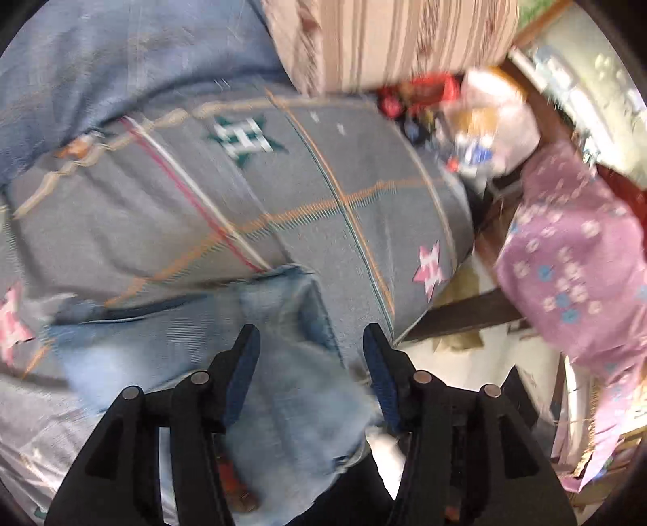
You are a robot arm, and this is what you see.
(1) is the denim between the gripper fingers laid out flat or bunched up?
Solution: bunched up and crumpled
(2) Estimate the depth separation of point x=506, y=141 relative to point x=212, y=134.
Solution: ~0.11 m.
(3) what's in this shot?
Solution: A two-finger black gripper over a bed with a star-patterned cover, with denim clothing on it, a striped pillow at the top and a floral cloth hanging off to the right.
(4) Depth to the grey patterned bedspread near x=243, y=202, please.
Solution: ~0.26 m.
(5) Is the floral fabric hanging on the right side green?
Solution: No, the floral fabric on the right is pink-purple.
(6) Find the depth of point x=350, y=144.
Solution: ~0.36 m.
